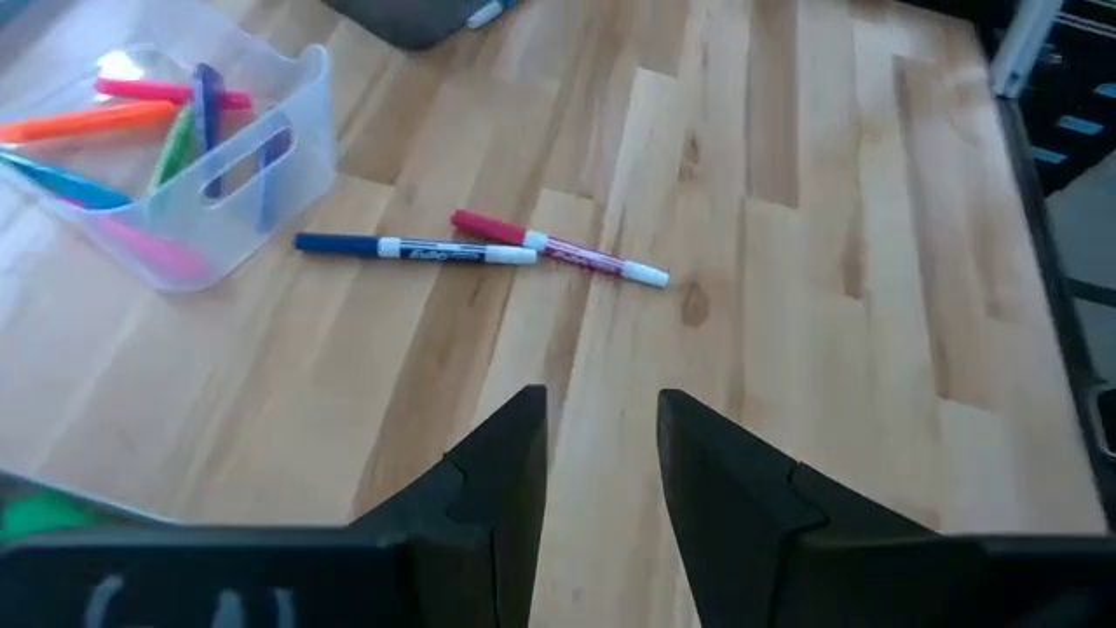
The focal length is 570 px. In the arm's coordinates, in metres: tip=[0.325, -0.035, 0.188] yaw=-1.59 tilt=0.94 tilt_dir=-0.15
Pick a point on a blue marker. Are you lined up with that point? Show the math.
Blue marker: at (419, 250)
Spot straight below the gripper: (514, 575)
Gap right in the picture ≈ -0.065 m
Gap up in the picture ≈ 0.165 m
Picture right, in the arm's axes = (cos(yaw), sin(yaw)) = (cos(-1.59), sin(-1.59)) = (-0.019, -1.000)
Picture up, in the arm's axes = (-sin(yaw), cos(yaw)) = (1.000, -0.019)
Move = gap right × picture right + gap up × picture up = -0.065 × (-0.019, -1.000) + 0.165 × (1.000, -0.019) = (0.166, 0.062) m
Goal = tip + move = (0.325, -0.035) + (0.166, 0.062) = (0.491, 0.027) m
Length of the move = √(0.166² + 0.062²) = 0.177 m
Lined up (within 0.02 m)? 0.177 ≥ 0.02, so no
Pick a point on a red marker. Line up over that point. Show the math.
Red marker: at (558, 250)
Spot straight below the gripper: (514, 575)
Gap right in the picture ≈ 0.016 m
Gap up in the picture ≈ 0.176 m
Picture right, in the arm's axes = (cos(yaw), sin(yaw)) = (cos(-1.59), sin(-1.59)) = (-0.019, -1.000)
Picture up, in the arm's axes = (-sin(yaw), cos(yaw)) = (1.000, -0.019)
Move = gap right × picture right + gap up × picture up = 0.016 × (-0.019, -1.000) + 0.176 × (1.000, -0.019) = (0.176, -0.019) m
Goal = tip + move = (0.325, -0.035) + (0.176, -0.019) = (0.501, -0.054) m
Length of the move = √(0.176² + (-0.019)²) = 0.177 m
Lined up to begin with (within 0.02 m)? 0.177 ≥ 0.02, so no
